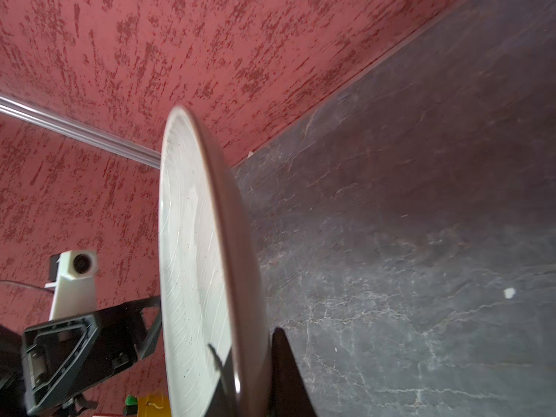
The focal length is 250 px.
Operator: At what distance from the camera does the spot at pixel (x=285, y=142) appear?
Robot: Close to 51.2 centimeters.
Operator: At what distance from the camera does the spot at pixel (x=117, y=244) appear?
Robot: Close to 64.0 centimeters.
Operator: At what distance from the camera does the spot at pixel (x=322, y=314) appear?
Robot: Close to 32.9 centimeters.
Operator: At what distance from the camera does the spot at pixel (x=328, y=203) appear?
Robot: Close to 37.0 centimeters.
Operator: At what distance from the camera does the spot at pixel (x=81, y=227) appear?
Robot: Close to 59.7 centimeters.
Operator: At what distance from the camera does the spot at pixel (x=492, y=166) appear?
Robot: Close to 22.8 centimeters.
